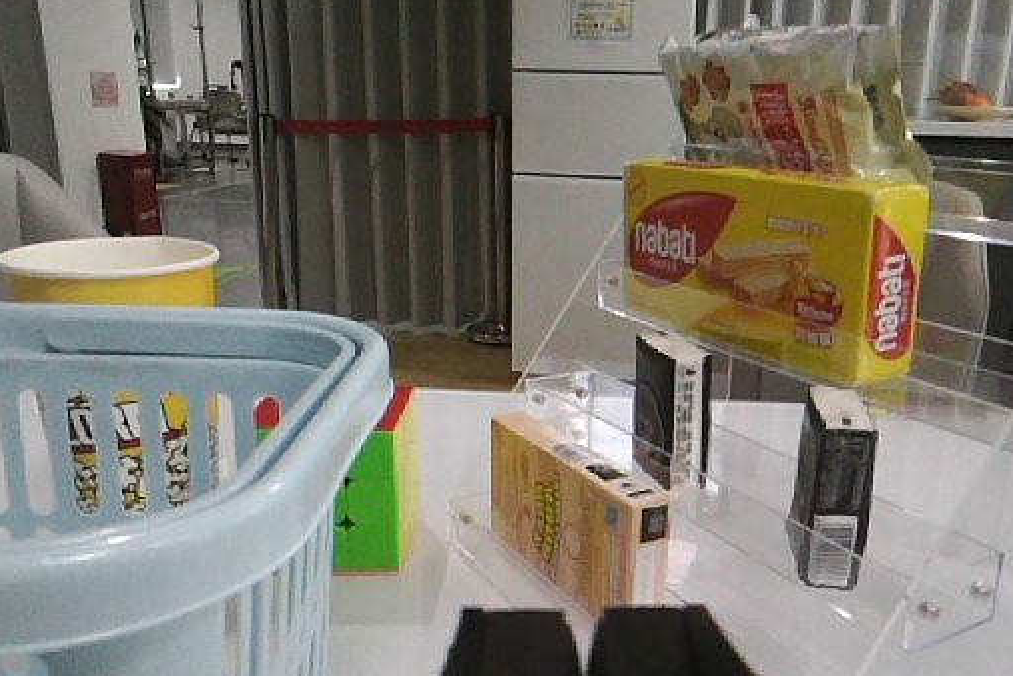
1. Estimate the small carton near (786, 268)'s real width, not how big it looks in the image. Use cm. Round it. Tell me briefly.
To grasp the small carton near (786, 268), the gripper must open about 9 cm.
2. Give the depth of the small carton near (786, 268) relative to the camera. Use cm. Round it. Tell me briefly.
The small carton near (786, 268) is at a depth of 48 cm.
